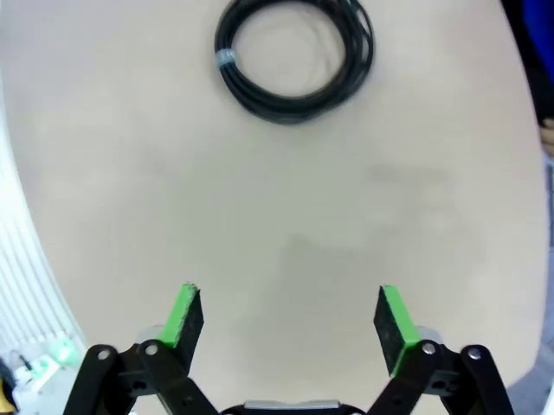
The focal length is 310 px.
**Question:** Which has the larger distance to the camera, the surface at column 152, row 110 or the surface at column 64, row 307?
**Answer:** The surface at column 64, row 307.

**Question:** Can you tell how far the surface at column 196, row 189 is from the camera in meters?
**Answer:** Roughly 0.274 m.

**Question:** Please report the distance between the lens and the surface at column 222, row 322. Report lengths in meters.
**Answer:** Roughly 0.300 m.

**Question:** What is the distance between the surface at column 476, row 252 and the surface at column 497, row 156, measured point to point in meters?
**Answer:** Roughly 0.111 m.

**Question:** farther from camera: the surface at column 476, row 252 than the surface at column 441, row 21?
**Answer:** Yes.

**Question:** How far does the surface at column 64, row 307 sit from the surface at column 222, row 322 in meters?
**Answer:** Roughly 0.335 m.

